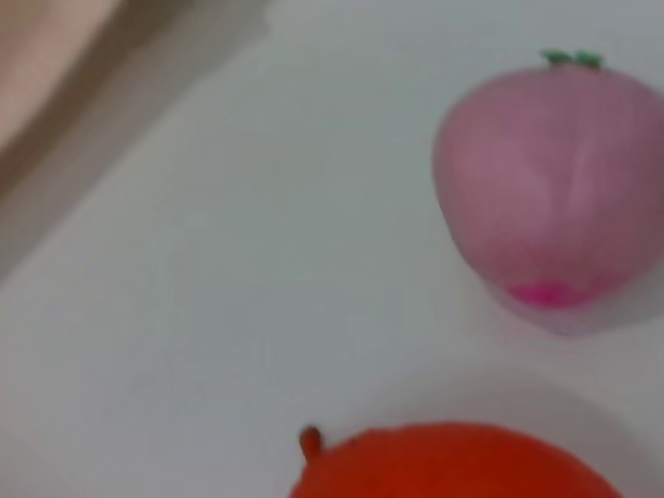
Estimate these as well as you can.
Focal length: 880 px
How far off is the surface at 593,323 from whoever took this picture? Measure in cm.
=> Roughly 23.6 cm from the viewpoint.
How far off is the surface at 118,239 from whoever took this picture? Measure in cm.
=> Roughly 29.1 cm from the viewpoint.
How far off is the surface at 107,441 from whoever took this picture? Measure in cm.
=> Roughly 25.6 cm from the viewpoint.
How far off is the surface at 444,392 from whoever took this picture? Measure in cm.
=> Roughly 23.7 cm from the viewpoint.
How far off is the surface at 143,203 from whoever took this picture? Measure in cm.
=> Roughly 29.6 cm from the viewpoint.
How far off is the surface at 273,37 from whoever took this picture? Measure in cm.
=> Roughly 31.9 cm from the viewpoint.
